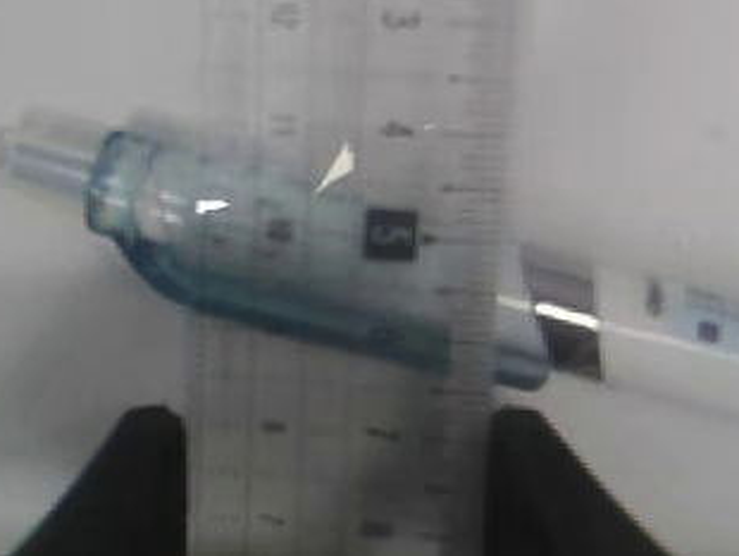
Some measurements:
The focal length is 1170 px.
How far apart, point to point, are the blue-barrelled pen at (261, 263) and the spot at pixel (482, 72)?
Options: 0.014 m | 0.028 m
0.028 m
What is the depth value of the blue-barrelled pen at (261, 263)?
Options: 0.627 m | 0.353 m | 0.112 m | 0.199 m
0.112 m
Work out how far the spot at pixel (601, 499) is from the camera's viewpoint.
Options: 0.144 m | 0.100 m
0.100 m
please estimate depth for the spot at pixel (733, 79)
Options: 0.195 m | 0.112 m
0.112 m
In this picture, how far from the camera is the spot at pixel (697, 1)?
Options: 0.110 m | 0.068 m
0.110 m
Depth to the spot at pixel (306, 351), please.
Options: 0.055 m | 0.119 m
0.119 m
What is the depth value of the spot at pixel (482, 72)?
Options: 0.409 m | 0.787 m | 0.110 m | 0.212 m
0.110 m
Looking at this photo, what's the depth of the spot at pixel (582, 223)?
Options: 0.727 m | 0.116 m | 0.394 m | 0.214 m
0.116 m
